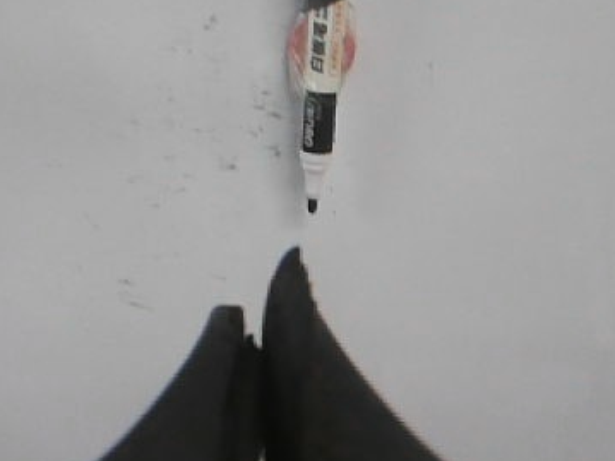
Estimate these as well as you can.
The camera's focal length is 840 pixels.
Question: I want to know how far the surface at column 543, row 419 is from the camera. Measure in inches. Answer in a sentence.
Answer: In this image, the depth of the surface at column 543, row 419 is roughly 17.7 inches.

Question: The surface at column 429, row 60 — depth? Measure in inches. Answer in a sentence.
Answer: The depth of the surface at column 429, row 60 is 14.9 inches.

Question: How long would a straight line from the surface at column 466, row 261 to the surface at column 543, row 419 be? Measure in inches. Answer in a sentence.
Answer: Between the surface at column 466, row 261 and the surface at column 543, row 419, the distance is 3.9 inches.

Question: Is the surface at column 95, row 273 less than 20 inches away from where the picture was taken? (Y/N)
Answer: Y

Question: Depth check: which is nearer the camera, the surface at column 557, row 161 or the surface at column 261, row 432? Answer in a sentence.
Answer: Between the surface at column 557, row 161 and the surface at column 261, row 432, the one more in the foreground is the surface at column 261, row 432.

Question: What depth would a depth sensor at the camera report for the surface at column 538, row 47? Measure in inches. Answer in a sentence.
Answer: Relative to the camera, the surface at column 538, row 47 sits at a depth of 14.9 inches.

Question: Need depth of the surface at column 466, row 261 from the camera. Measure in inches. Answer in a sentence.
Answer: From the lens, the surface at column 466, row 261 is about 16.4 inches away.

